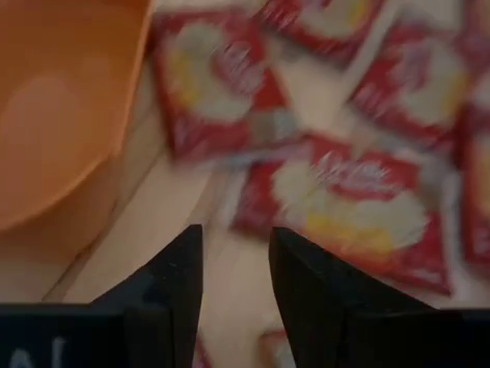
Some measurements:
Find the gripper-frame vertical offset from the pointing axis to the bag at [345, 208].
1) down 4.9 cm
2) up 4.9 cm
1
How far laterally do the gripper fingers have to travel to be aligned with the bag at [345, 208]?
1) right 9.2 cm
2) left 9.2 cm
1
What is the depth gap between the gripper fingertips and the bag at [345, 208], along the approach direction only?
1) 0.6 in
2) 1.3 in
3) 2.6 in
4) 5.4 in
4
